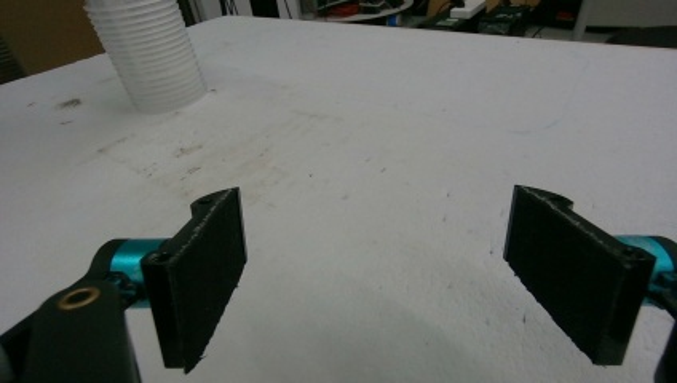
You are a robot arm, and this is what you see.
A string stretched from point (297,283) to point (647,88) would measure 287 mm.
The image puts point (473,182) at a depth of 190 mm.
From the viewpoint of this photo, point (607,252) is 66 mm away.
